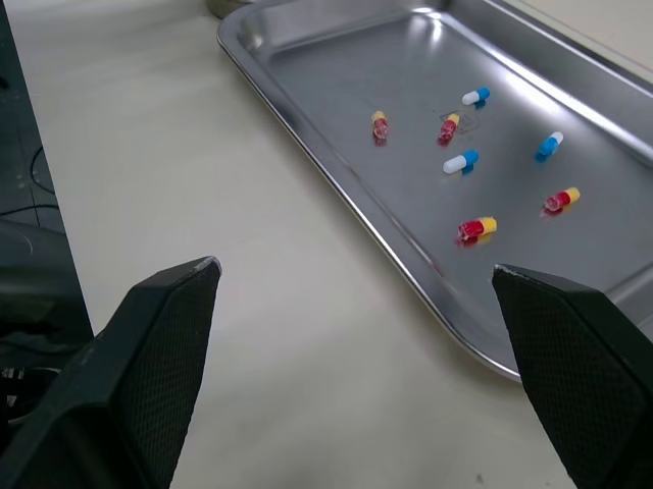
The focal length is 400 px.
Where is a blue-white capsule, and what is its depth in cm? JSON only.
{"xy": [467, 158], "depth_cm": 22.1}
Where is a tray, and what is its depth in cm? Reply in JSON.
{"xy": [330, 63], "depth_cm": 28.2}
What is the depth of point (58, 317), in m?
0.364
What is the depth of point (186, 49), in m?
0.292
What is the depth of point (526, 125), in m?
0.249
